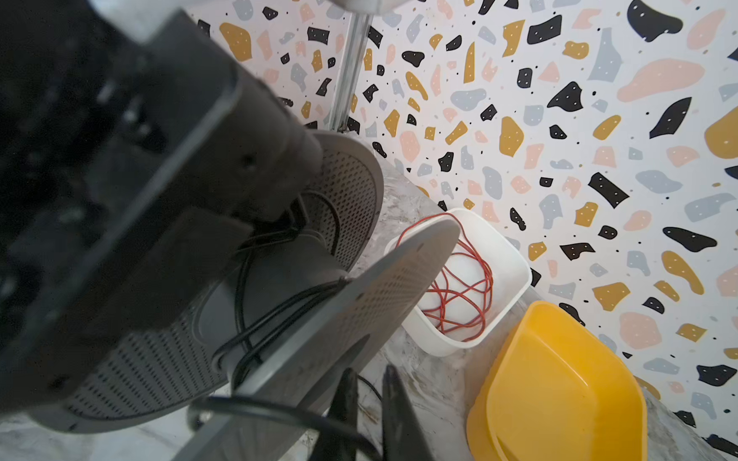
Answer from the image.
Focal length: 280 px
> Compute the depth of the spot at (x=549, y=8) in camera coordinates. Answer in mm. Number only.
384
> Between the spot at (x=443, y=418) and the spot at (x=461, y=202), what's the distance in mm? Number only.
372
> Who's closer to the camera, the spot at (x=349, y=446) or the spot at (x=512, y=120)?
spot at (x=349, y=446)
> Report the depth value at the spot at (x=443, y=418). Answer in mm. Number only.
340
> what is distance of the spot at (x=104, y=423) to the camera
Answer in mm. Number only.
139
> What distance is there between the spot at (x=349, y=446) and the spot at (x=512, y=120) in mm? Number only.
518
